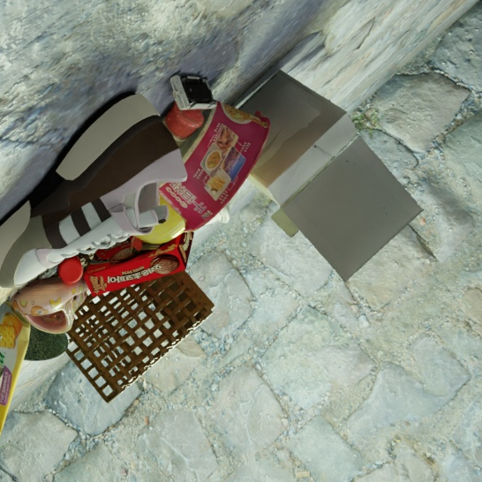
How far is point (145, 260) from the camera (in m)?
1.245
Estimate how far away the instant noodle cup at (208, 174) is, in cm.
104.6
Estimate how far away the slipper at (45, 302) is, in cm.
121.5
